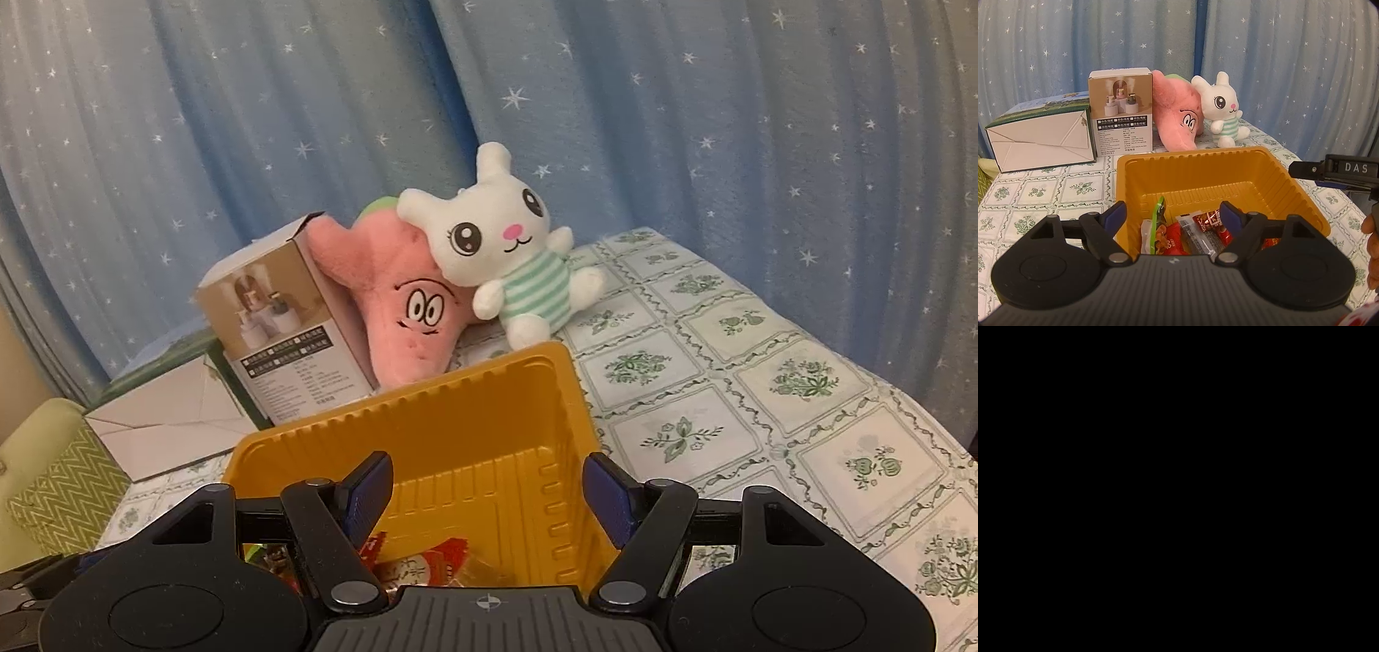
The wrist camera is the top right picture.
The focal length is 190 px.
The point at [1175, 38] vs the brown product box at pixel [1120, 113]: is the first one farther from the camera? Yes.
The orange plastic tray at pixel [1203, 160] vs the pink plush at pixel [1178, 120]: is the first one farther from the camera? No.
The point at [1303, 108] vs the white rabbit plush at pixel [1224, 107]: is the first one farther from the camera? Yes.
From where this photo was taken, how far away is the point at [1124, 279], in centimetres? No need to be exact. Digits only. 5
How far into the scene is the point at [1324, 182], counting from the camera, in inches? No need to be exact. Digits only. 5
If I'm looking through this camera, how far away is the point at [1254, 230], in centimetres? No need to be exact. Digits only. 8
